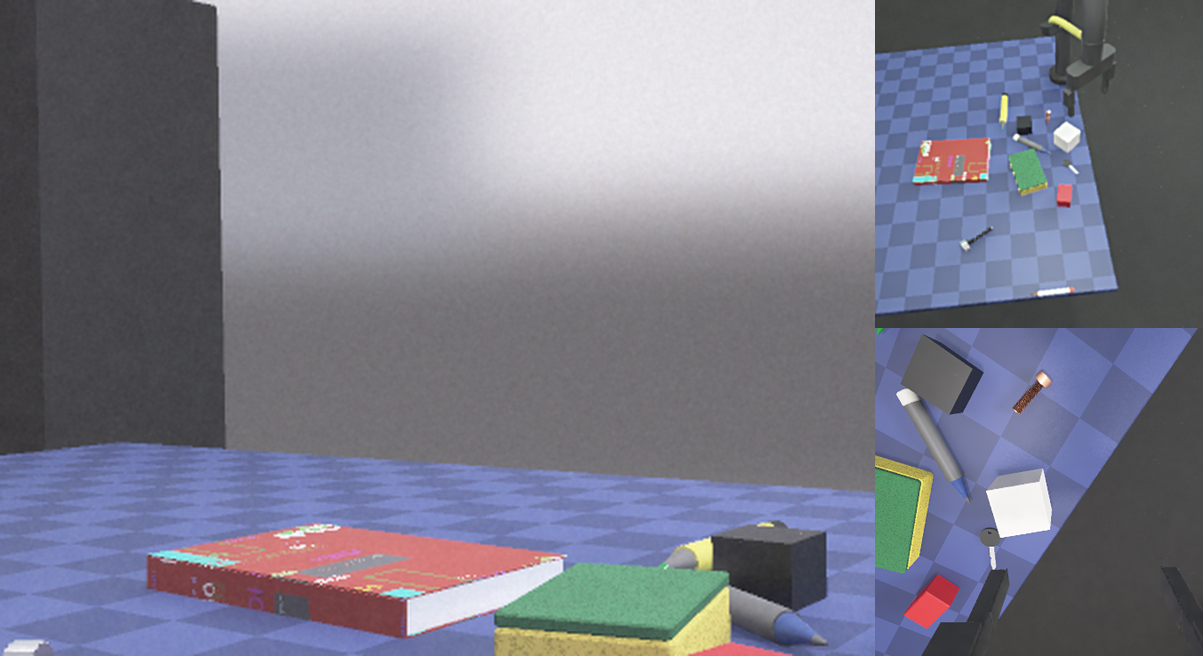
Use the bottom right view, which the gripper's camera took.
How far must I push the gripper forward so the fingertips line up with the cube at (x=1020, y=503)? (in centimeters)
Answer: 8.1cm
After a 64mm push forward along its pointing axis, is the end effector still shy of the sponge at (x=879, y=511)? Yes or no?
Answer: Yes
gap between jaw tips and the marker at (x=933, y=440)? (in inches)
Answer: 7.7in
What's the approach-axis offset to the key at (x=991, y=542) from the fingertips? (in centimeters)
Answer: 12.4cm
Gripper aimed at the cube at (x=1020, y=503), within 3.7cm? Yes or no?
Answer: No
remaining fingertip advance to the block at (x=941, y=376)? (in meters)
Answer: 0.095m
